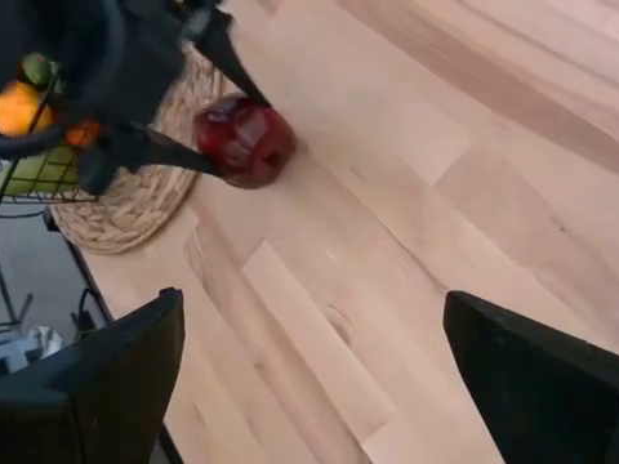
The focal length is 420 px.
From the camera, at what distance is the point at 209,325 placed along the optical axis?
1.423 ft

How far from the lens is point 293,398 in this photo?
0.37 metres

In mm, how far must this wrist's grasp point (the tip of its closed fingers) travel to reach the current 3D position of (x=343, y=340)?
255

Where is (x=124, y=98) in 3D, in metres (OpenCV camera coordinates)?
(-0.101, -0.073, 0.222)

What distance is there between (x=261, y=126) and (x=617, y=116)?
0.769 ft

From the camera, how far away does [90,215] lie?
54.0 centimetres

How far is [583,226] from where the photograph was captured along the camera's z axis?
275mm

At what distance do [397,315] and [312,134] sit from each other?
0.578 feet

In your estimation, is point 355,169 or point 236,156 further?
point 355,169

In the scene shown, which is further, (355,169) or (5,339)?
(5,339)

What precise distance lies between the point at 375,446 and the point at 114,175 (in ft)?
0.93

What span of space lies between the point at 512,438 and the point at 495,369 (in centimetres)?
1.3

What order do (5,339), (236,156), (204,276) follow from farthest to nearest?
(5,339) > (204,276) > (236,156)

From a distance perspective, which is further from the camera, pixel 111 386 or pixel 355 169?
pixel 355 169

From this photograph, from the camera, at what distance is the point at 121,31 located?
8.41 inches

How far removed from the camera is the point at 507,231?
297mm

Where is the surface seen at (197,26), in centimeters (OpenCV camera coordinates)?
(-7.4, -13.6, 27.1)

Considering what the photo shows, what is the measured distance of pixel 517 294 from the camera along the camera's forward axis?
290mm

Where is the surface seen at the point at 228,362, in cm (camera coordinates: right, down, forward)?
(-8.2, 13.2, 41.6)

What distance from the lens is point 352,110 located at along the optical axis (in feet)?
1.20

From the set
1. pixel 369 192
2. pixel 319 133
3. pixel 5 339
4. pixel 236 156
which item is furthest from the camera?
pixel 5 339

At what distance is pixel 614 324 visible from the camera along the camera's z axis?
0.26 metres

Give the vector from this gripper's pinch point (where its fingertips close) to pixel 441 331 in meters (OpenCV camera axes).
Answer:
(0.094, 0.054, 0.204)

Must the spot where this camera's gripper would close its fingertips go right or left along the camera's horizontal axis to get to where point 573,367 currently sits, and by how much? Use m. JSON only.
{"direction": "right", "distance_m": 0.039}

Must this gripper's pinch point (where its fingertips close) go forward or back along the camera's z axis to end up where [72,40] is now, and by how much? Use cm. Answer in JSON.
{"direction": "forward", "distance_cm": 12.3}

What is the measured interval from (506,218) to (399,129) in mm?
107

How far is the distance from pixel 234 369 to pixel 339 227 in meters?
0.18
